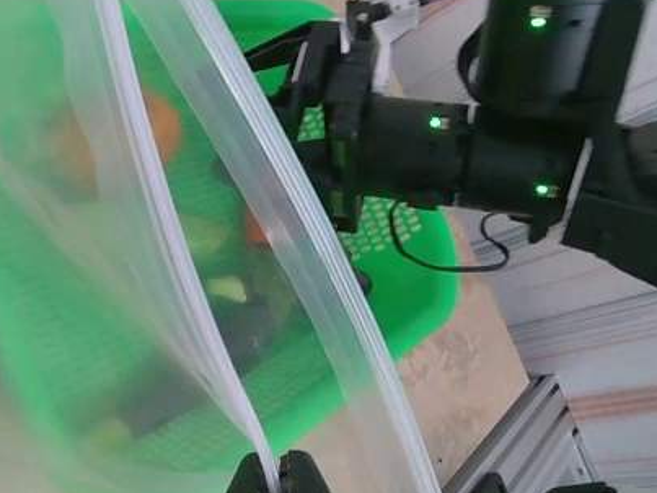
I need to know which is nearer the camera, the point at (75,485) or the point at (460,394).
point at (75,485)
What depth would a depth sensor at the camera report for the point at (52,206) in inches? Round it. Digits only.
15
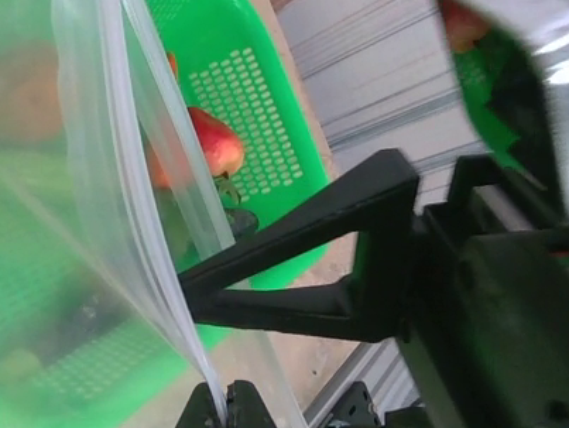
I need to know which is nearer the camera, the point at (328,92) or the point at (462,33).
point at (462,33)
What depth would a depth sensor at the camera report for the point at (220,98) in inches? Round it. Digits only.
21
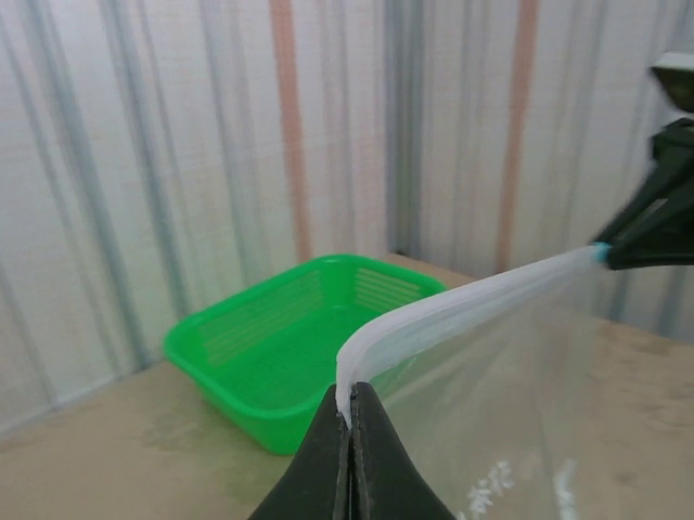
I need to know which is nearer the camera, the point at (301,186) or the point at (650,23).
point at (650,23)
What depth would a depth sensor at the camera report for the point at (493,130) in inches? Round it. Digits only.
32
